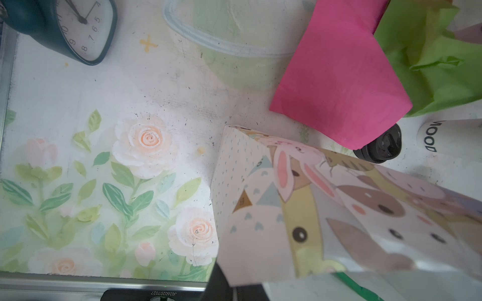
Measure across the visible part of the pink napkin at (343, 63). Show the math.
True size ≈ 19.3 cm
Opposite edges: (299, 43), (405, 91)
Apparent size = √((405 - 299)² + (91 - 43)²) = 116 px
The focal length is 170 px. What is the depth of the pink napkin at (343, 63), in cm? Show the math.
Distance = focal length × true size / apparent size = 170 × 19.3 / 116 = 28.3 cm
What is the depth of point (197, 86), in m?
0.274
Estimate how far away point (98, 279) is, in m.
0.279
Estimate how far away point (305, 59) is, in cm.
27.3
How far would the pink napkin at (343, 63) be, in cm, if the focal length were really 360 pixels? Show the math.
Distance = focal length × true size / apparent size = 360 × 19.3 / 116 = 59.9 cm
